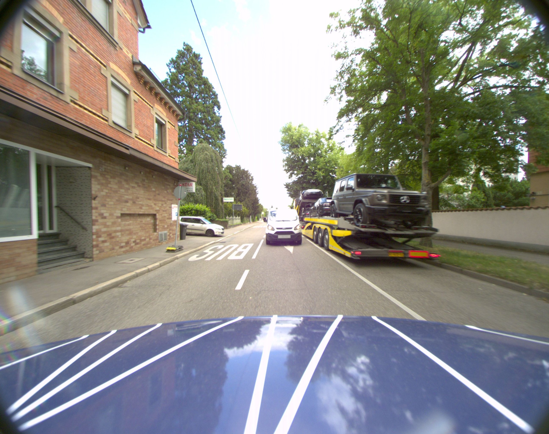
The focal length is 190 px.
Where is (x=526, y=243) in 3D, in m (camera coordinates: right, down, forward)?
(10.09, 0.99, 7.77)

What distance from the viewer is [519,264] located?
19.9 ft

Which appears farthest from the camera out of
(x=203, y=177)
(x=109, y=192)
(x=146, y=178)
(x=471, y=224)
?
(x=203, y=177)

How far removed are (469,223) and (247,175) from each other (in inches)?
1498

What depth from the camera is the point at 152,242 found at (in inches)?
361

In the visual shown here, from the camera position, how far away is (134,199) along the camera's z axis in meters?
8.00

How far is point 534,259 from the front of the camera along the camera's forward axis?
6942mm

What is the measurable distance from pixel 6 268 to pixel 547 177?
2719 cm

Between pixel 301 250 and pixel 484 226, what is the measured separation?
889 centimetres

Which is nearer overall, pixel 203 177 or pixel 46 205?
pixel 46 205

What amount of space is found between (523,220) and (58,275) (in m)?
16.2

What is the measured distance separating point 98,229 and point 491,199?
3654cm

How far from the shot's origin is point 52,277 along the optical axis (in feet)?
16.6

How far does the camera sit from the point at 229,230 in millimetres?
21764

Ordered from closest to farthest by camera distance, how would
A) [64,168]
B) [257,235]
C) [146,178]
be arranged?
1. [64,168]
2. [146,178]
3. [257,235]

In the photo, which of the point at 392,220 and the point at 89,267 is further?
the point at 89,267

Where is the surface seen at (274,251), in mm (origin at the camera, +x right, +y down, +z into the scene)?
(-62, 1525, 9258)

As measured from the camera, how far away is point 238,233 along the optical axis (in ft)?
63.9

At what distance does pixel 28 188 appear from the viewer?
4.58 metres

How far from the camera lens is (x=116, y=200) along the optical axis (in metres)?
7.11

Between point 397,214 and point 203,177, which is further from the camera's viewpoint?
point 203,177

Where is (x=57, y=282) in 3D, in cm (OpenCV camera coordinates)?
(-535, 154, 473)

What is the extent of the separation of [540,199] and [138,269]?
25.1 metres
